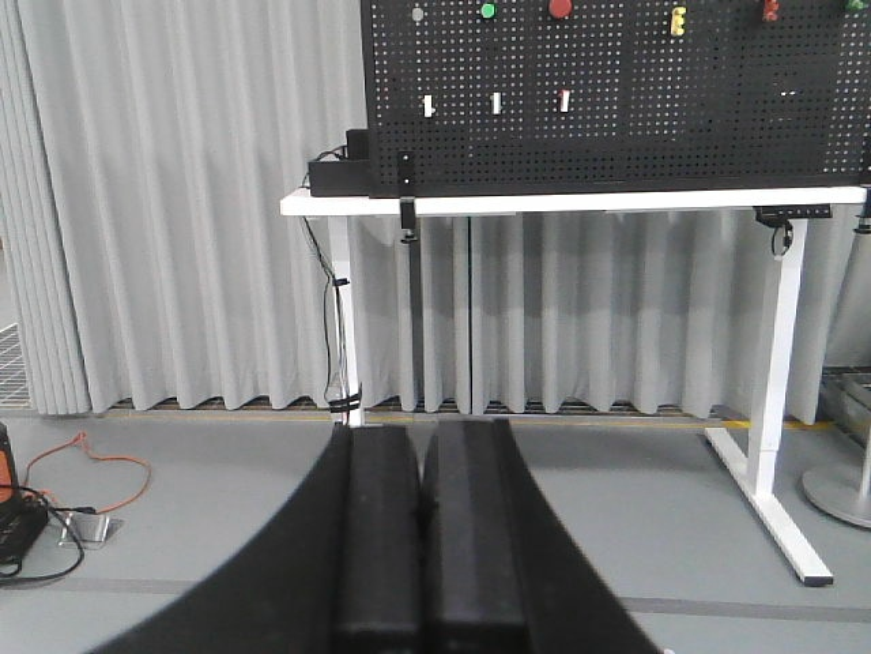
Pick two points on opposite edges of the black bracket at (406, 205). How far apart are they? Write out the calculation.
Actual size ≈ 17.5 cm
Edge pixels: (404, 151), (409, 242)
Apparent size = √((409 − 404)² + (242 − 151)²) = 91 px
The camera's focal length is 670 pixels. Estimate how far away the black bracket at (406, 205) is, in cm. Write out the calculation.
Distance from the camera = focal length × actual size / apparent size = 670 × 17.5 / 91 = 128.8 cm
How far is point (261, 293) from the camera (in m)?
2.14
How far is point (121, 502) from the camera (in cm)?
180.4
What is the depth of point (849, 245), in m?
2.05
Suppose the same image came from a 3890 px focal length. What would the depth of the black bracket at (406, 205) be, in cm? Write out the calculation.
Distance from the camera = focal length × actual size / apparent size = 3890 × 17.5 / 91 = 748.1 cm
